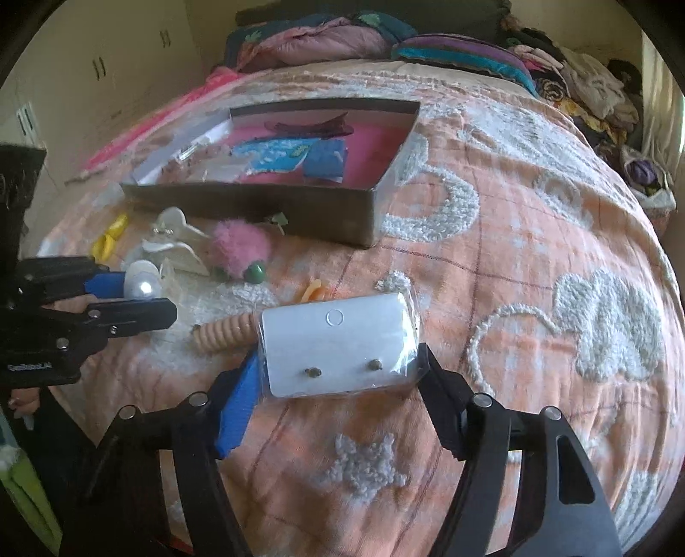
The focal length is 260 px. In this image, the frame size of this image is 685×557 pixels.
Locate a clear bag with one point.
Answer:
[338, 347]

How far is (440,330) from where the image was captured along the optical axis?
12.5 cm

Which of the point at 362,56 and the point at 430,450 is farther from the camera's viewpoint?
the point at 362,56

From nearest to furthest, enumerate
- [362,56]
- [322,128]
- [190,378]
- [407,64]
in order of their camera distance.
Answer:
[190,378]
[322,128]
[407,64]
[362,56]

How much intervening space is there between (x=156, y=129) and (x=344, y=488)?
91.5 centimetres

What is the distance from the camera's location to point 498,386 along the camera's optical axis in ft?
0.341

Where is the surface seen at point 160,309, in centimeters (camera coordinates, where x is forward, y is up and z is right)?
(11.5, -1.5, -9.5)

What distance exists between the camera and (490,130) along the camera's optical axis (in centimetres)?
27.9

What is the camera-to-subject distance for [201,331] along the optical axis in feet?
0.429

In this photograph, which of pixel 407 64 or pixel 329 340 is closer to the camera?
pixel 329 340

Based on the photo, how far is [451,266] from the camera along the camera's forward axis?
0.145 meters

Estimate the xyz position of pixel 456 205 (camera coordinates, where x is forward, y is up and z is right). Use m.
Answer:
(0.174, 0.055, 0.085)

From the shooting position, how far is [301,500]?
0.083m

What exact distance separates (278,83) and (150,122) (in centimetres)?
45.7

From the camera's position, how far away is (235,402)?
7.9 cm

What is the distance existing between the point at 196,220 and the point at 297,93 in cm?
43.4

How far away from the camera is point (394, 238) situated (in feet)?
0.534

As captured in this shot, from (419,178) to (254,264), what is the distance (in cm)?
14.8
